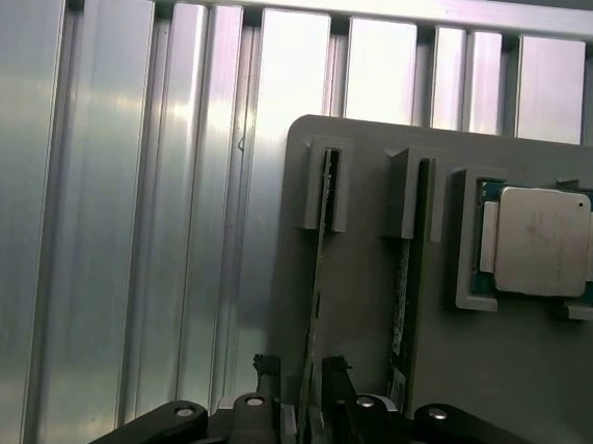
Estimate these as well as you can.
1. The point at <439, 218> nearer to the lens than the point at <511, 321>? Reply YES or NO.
YES
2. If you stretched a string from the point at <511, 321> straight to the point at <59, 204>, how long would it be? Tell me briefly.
~0.201 m
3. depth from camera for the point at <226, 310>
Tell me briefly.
The depth is 0.176 m.
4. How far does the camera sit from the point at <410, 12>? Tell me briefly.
Around 0.186 m.
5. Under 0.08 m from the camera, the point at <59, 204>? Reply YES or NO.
NO
